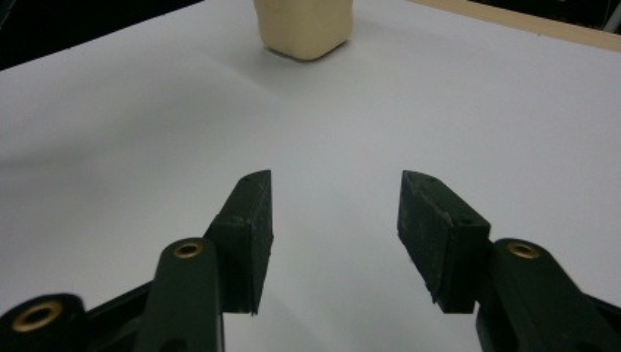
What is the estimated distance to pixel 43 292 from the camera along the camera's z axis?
6.91 inches

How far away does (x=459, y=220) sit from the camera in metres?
0.07

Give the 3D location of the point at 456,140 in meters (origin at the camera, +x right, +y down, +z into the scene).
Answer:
(0.109, -0.026, 0.237)

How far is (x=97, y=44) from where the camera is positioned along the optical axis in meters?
0.39

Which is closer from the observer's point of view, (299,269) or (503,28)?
(299,269)

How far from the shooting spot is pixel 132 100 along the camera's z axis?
11.87 inches

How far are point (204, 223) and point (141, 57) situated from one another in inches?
10.30

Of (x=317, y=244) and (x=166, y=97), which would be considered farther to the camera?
(x=166, y=97)

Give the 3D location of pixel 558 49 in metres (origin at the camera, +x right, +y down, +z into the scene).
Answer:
(0.250, -0.127, 0.317)

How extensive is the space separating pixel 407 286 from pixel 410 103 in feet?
0.54

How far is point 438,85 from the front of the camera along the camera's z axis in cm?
28.6

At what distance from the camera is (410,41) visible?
34.7cm

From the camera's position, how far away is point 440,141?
237 mm

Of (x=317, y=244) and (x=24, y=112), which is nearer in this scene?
(x=317, y=244)

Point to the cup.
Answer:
[303, 25]

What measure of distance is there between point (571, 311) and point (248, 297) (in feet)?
0.20

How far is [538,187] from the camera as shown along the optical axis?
0.20 metres

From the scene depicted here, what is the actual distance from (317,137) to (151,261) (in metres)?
0.14
